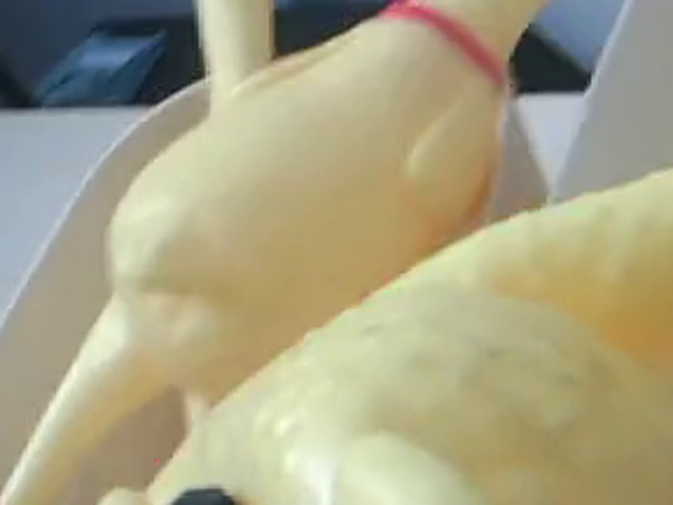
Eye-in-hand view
> Estimate the distance that separates pixel column 466, row 480 and pixel column 456, row 414. (in m)
0.007
> Estimate the distance from the camera to pixel column 85, row 213. (in m)
0.445
> how far away is pixel column 407, row 176 from the camera in this shot
(in m)
0.318
> distance from camera to pixel column 370, row 480 (m)?
0.099
> Which is more close to camera, pixel column 466, row 480 or pixel column 627, row 312?
pixel column 466, row 480
> How far is pixel column 407, row 176 away from pixel column 627, row 312 (m)?
0.195
> Which is further into the scene, pixel column 470, row 17 or pixel column 456, row 414?
pixel column 470, row 17
> What's the distance between pixel column 370, row 480 and pixel column 470, row 17 (m)?
0.266
